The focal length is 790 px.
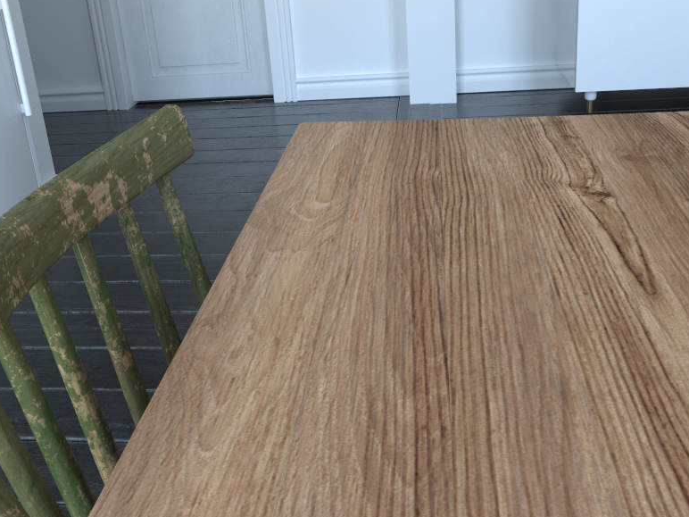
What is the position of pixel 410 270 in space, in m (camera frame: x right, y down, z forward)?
(0.05, 0.01, 0.64)

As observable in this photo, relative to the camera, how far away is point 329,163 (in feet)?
2.89

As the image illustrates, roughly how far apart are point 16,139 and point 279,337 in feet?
6.96

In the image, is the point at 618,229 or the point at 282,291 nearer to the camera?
the point at 282,291

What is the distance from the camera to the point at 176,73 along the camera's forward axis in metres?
4.09

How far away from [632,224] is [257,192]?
225 centimetres

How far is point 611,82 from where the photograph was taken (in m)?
3.29

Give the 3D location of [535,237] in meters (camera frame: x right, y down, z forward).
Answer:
(0.16, -0.02, 0.68)

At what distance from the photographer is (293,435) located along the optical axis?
46 centimetres

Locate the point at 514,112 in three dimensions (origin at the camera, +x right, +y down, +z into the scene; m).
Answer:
(0.77, -0.66, 3.55)

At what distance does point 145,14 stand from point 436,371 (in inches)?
152

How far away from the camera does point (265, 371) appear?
516 mm

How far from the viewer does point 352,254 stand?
26.3 inches

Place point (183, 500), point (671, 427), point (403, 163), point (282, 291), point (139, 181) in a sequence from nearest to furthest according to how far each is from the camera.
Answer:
1. point (183, 500)
2. point (671, 427)
3. point (282, 291)
4. point (139, 181)
5. point (403, 163)

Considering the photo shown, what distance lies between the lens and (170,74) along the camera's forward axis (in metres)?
4.10

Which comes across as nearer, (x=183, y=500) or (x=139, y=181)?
(x=183, y=500)

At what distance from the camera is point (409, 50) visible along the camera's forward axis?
3.67 meters

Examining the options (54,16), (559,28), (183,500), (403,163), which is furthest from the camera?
(54,16)

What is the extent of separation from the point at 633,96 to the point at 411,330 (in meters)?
3.44

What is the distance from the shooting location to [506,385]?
1.61 ft

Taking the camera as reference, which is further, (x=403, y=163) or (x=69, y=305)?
(x=69, y=305)

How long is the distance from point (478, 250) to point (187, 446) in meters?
0.31

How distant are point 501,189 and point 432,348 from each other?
0.98 ft
